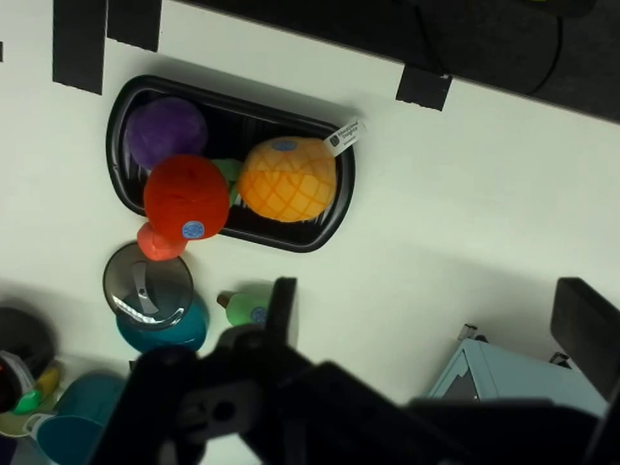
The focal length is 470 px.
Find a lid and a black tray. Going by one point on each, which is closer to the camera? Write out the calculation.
Lid: pixel (138, 276), depth: about 55.4 cm
Black tray: pixel (244, 121), depth: about 49.4 cm
Comparison: 49.4 < 55.4
Closer: black tray
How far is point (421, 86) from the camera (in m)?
0.47
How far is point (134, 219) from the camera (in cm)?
55.6
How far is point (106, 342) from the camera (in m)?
0.65
